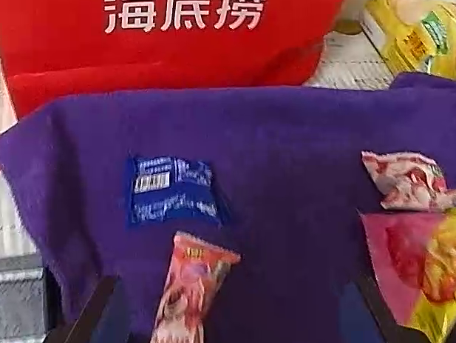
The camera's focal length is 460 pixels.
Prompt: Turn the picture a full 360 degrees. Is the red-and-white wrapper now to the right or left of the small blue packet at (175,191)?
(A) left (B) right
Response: B

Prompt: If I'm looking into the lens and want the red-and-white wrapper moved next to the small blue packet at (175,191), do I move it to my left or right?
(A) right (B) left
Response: A

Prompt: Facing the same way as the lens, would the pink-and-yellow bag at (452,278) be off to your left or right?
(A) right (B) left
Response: A

